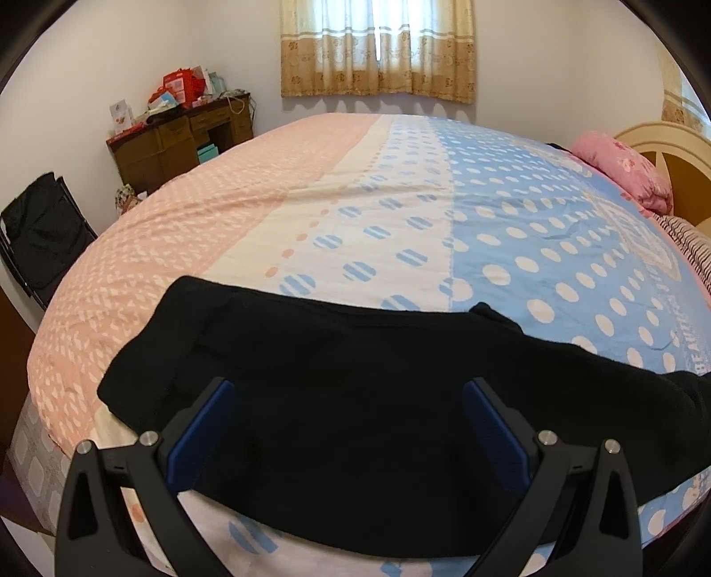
Query: the surface at (300, 162) vs the surface at (154, 187), which is further away
Result: surface at (154, 187)
Query: Does the wooden desk sit beyond the 0.5 meters mark from the camera? If it isn't there, say 'can't see it'.
Result: Yes
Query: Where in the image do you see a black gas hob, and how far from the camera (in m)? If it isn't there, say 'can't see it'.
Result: can't see it
Query: what is distance of the bed cover at (400, 213) to the camera
Answer in m. Just the number. If it isn't there, say 'can't see it'.
Result: 0.318
